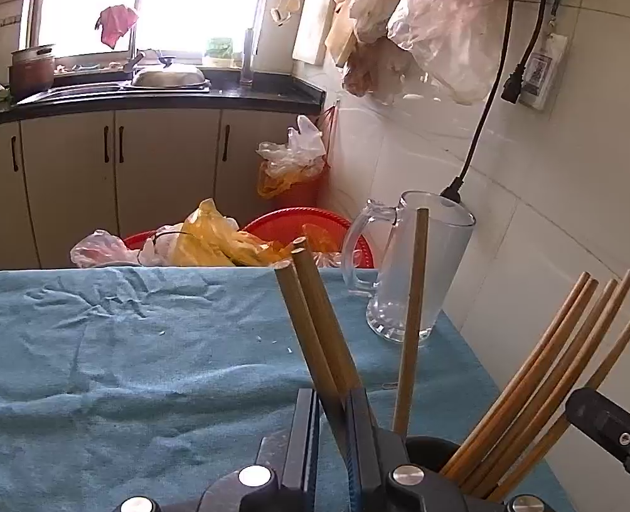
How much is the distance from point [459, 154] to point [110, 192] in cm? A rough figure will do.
116 centimeters
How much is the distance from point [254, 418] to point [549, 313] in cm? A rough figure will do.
39 centimeters
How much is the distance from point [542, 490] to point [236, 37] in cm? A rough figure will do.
190 centimeters
